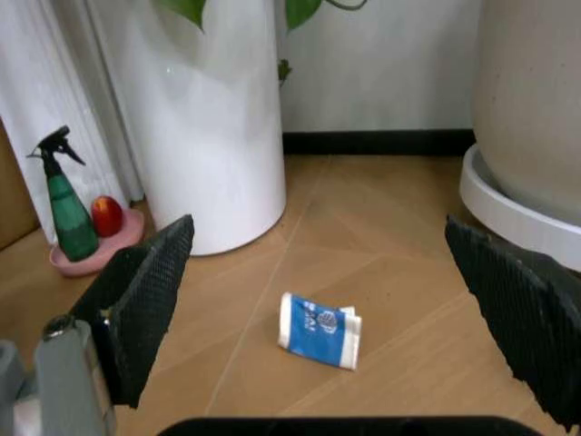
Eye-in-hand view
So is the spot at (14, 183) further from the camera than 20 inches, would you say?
yes
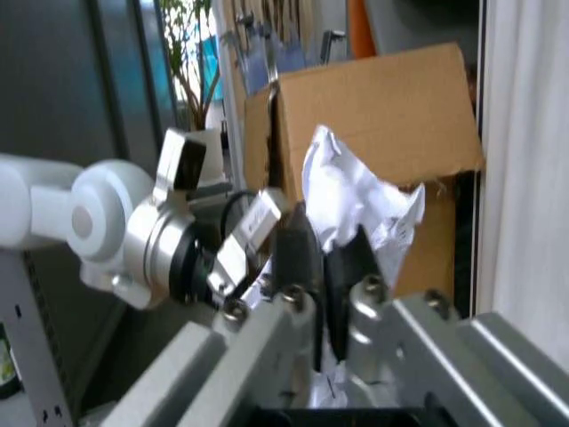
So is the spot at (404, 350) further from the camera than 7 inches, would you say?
no
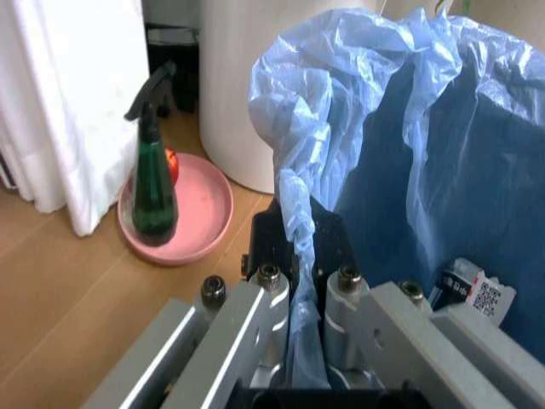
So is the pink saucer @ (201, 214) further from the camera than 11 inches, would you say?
yes
